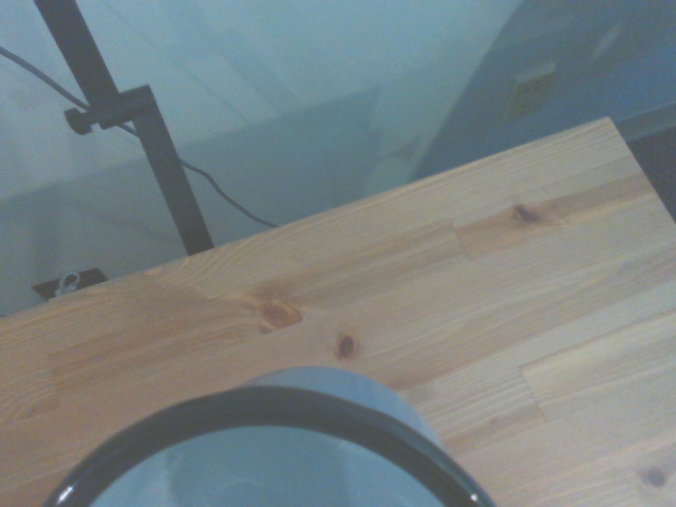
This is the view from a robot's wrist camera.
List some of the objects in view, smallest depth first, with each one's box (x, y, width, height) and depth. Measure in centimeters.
1. black metal stand: [35, 0, 178, 255]; 53.8 cm
2. wall power outlet: [504, 62, 52, 59]; 110.0 cm

